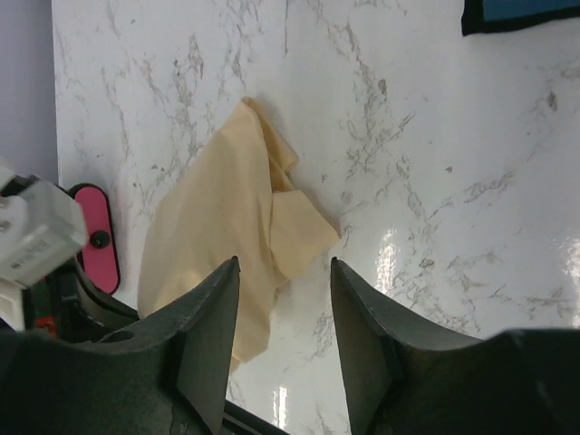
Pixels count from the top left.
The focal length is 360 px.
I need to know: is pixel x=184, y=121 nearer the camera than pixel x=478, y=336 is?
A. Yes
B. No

B

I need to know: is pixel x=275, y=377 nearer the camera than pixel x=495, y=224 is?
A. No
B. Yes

A

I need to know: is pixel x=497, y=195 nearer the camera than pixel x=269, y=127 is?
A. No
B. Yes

B

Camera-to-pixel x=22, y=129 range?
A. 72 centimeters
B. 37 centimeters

A

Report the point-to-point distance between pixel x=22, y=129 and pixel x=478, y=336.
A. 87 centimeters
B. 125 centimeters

A

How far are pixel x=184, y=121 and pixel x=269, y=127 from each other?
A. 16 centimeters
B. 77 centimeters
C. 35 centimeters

A

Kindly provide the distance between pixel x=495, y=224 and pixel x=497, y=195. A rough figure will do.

2 centimeters

